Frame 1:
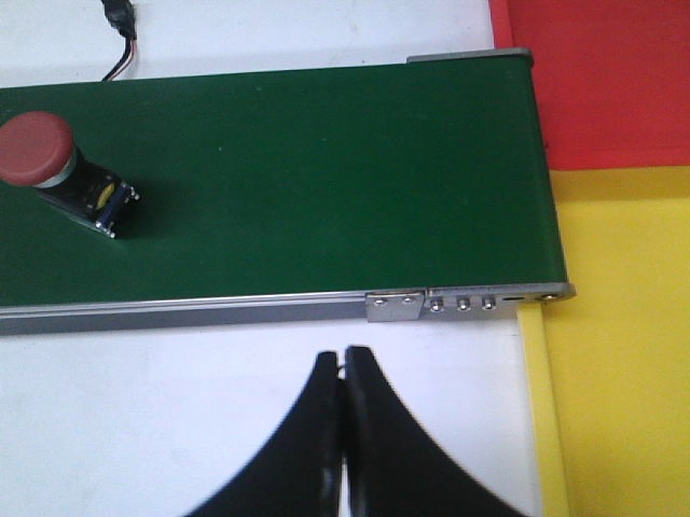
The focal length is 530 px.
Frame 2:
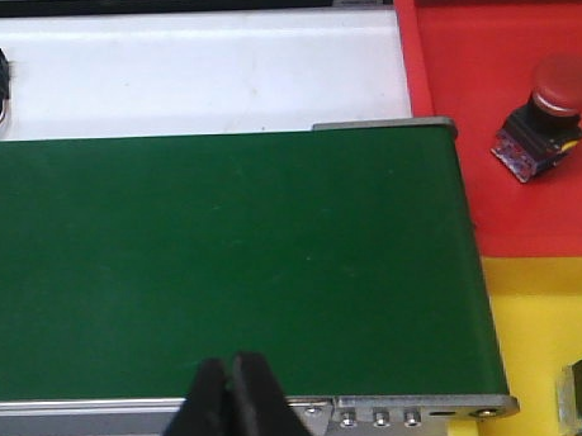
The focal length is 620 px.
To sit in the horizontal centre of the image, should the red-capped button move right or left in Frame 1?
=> Right
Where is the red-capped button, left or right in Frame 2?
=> Right
